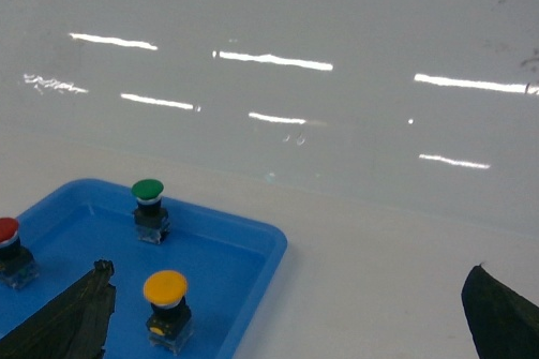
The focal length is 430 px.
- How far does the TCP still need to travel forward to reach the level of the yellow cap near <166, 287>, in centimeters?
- Estimated 20.0 centimeters.
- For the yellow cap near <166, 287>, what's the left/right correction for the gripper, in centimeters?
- Roughly 8.0 centimeters to the left for the yellow cap near <166, 287>.
